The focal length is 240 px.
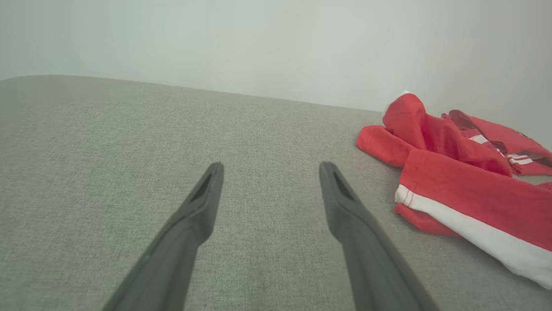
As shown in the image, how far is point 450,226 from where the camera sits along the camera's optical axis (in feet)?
0.745

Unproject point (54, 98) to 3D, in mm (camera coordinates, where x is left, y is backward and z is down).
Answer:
(304, -307, -79)

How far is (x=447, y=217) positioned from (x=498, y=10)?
690mm

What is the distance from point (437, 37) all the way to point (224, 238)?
28.34 inches

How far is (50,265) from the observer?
147mm

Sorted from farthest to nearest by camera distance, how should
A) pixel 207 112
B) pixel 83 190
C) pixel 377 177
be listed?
pixel 207 112
pixel 377 177
pixel 83 190

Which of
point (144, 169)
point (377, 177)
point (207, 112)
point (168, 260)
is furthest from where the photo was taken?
point (207, 112)

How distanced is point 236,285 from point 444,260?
19.1 cm

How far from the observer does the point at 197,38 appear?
0.536 m

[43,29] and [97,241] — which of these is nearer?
[97,241]

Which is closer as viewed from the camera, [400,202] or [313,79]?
[400,202]

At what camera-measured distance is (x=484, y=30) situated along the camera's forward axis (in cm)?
61.7

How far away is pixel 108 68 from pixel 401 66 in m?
0.731

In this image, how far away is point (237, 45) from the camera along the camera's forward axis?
55.6 cm

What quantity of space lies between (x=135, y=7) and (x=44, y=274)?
1.769 feet

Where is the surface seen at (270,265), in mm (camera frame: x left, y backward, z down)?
(4, -180, 84)

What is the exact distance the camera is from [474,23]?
0.604m

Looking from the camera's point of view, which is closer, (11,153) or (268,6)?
(11,153)

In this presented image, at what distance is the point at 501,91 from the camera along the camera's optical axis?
72.5cm

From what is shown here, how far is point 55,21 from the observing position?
473mm

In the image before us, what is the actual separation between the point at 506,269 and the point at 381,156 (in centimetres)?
16.7

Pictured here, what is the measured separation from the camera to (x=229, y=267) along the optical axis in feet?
0.567

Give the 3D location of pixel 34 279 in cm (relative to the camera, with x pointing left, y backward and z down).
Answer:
(15.7, -13.8, 8.1)
